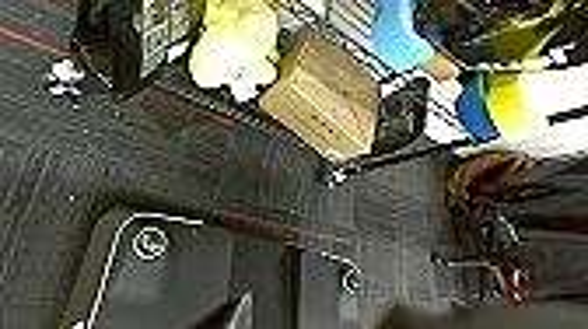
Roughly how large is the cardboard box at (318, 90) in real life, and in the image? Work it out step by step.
Physical size ≈ 32.5 cm
Opposite edges: (282, 62), (373, 134)
Apparent size = √((373 - 282)² + (134 - 62)²) = 116 px
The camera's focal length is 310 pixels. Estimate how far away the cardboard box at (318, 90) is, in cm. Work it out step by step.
Depth = focal length · physical size / apparent size = 310 · 32.5 / 116 = 86.9 cm
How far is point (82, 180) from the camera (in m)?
0.744
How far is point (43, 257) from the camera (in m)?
0.671
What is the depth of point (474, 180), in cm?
170.0
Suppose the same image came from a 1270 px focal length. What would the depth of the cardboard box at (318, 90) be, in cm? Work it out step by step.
Depth = focal length · physical size / apparent size = 1270 · 32.5 / 116 = 355.8 cm
